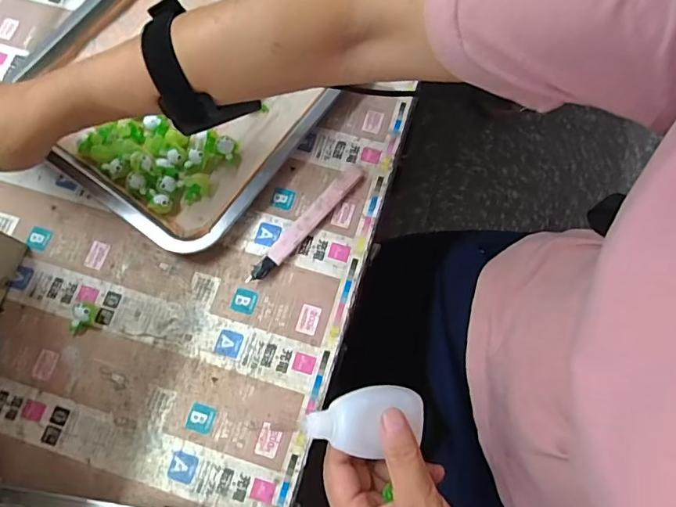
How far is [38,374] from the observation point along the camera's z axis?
15.35 inches

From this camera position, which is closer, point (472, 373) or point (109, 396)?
point (109, 396)

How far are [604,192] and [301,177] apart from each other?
0.930m

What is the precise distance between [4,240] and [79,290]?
68 mm

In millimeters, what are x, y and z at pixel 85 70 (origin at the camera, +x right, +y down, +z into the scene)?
(-161, -116, 314)

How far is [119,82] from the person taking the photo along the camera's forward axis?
0.315 m

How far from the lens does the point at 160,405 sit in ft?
1.246

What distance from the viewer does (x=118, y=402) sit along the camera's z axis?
382mm

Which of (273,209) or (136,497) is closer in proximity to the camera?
(136,497)

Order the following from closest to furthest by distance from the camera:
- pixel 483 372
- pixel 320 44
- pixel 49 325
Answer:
pixel 320 44 → pixel 49 325 → pixel 483 372

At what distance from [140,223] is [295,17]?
217 mm

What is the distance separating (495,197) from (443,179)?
0.126 metres

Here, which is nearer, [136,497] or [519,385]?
[136,497]

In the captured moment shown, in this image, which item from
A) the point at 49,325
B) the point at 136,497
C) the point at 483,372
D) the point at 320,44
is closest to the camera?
the point at 320,44

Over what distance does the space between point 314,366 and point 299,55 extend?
22.6cm

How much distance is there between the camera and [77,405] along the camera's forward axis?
1.254ft

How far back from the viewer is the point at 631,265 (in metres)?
0.263

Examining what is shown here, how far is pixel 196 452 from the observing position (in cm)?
36.9

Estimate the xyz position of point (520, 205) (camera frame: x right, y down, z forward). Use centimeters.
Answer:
(42.1, -11.1, 113.5)

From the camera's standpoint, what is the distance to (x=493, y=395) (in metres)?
0.431

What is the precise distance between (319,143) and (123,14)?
0.240m

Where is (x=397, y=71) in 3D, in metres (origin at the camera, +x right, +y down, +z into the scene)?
(0.037, -0.113, 0.305)

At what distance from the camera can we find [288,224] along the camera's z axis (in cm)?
42.3
